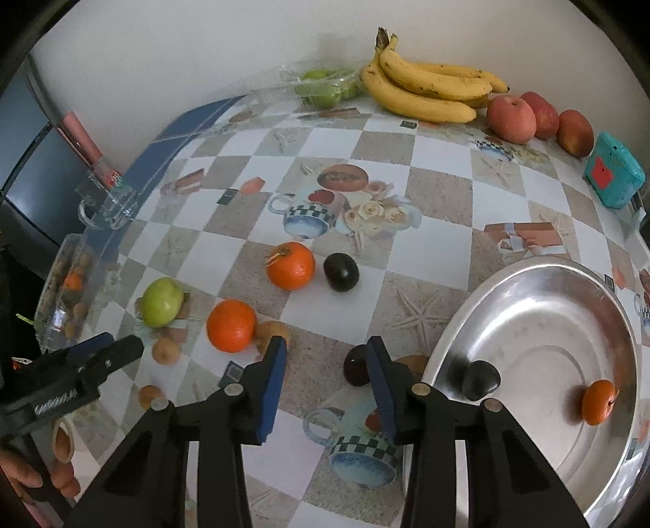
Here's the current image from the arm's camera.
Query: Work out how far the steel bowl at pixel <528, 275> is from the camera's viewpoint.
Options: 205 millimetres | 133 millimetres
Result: 133 millimetres
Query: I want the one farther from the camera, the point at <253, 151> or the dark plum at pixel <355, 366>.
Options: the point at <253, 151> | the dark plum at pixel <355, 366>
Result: the point at <253, 151>
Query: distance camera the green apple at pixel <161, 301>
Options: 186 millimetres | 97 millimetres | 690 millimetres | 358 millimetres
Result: 186 millimetres
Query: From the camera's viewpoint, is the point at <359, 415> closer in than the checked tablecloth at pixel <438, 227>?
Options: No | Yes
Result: Yes
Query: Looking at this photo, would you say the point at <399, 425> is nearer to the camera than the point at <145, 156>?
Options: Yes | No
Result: Yes
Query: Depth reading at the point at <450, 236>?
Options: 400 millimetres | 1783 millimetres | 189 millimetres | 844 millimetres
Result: 189 millimetres
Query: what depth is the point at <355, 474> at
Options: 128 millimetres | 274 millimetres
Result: 128 millimetres
